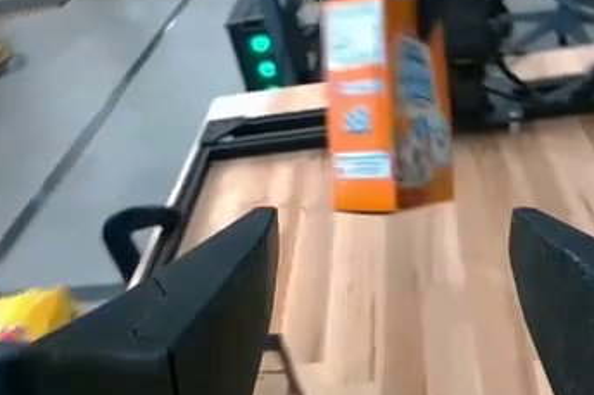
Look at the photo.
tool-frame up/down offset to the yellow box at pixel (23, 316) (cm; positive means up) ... -9
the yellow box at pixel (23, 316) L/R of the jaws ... left
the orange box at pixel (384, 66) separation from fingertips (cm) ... 20
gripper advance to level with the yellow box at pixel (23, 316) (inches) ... 4
